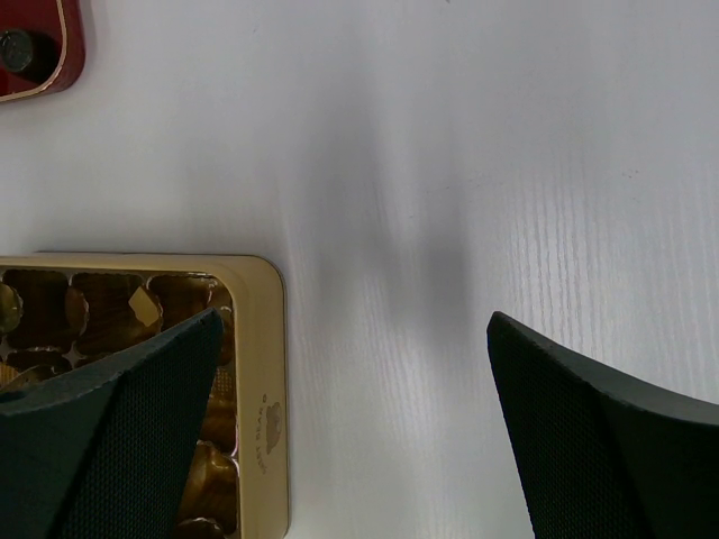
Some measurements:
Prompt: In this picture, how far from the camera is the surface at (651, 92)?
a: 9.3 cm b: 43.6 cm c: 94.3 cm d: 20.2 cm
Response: d: 20.2 cm

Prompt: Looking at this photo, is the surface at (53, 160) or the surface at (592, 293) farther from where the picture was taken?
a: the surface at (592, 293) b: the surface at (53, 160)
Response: b: the surface at (53, 160)

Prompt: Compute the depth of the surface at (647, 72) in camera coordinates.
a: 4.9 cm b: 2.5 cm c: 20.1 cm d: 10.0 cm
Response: c: 20.1 cm

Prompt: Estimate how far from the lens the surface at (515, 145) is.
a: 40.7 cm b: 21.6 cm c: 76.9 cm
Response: b: 21.6 cm

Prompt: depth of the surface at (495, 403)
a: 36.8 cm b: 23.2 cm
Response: b: 23.2 cm

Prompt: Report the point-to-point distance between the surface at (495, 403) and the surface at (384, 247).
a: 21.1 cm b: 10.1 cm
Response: b: 10.1 cm

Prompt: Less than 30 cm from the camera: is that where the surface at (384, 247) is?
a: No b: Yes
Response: b: Yes

